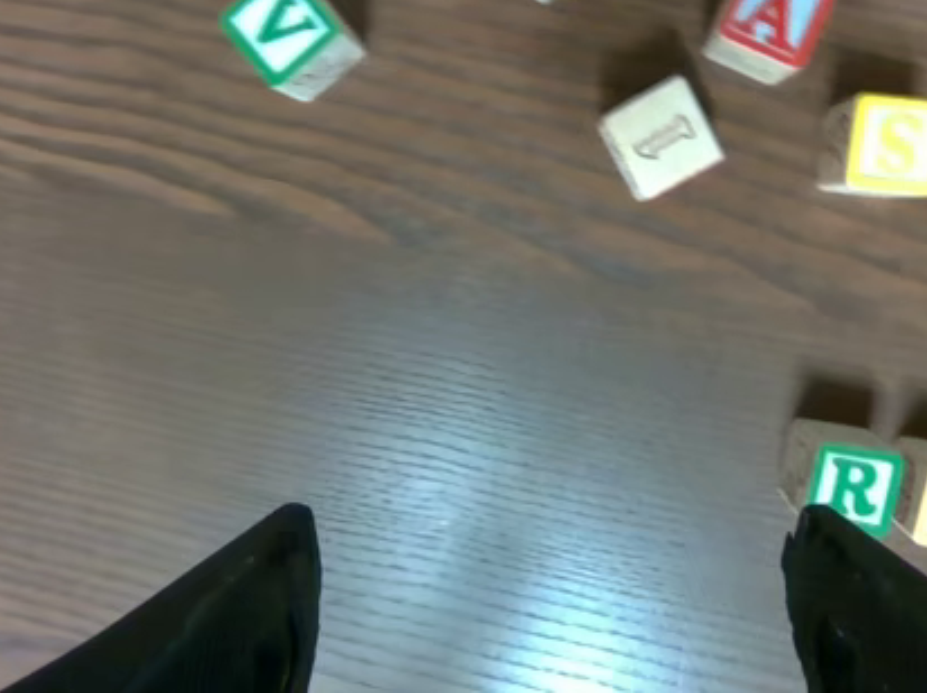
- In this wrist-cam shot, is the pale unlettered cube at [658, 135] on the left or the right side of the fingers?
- right
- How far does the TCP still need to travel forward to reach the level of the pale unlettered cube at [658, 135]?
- approx. 6.4 inches
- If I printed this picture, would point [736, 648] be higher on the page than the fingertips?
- no
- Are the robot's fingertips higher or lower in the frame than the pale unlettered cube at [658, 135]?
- lower
